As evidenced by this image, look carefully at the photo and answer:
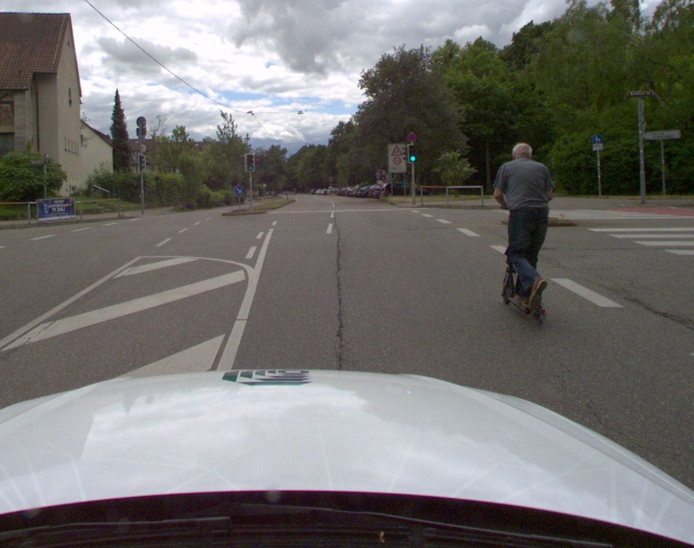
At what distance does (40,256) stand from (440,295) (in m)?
7.76

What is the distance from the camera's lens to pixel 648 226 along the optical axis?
14.0m

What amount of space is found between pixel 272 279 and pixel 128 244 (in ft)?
19.4

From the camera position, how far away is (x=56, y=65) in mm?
29979

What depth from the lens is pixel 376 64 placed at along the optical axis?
37327 mm

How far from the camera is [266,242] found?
11.6 m

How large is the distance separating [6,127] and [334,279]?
98.5 feet

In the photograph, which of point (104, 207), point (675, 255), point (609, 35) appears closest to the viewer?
point (675, 255)

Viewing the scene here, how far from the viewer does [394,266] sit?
8653 mm

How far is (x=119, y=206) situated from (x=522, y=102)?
1302 inches

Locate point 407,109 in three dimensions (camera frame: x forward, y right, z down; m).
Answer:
(34.15, 3.75, -10.49)

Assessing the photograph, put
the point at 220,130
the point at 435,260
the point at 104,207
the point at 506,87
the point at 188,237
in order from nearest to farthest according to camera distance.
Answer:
the point at 435,260, the point at 188,237, the point at 104,207, the point at 506,87, the point at 220,130

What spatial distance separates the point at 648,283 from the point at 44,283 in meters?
8.34

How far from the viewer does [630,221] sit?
14.9m

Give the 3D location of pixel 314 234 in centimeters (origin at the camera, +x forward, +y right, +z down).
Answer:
(1285, -85, -95)

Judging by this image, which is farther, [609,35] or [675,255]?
[609,35]

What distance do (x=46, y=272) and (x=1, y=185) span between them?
17363 mm

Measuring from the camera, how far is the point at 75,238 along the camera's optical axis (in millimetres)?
13187

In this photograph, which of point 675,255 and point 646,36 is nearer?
point 675,255

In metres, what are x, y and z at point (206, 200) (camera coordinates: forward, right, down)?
(36.28, -10.08, -5.01)

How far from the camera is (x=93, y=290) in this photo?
22.9 feet

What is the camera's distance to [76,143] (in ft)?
127

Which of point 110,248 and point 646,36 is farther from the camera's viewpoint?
point 646,36
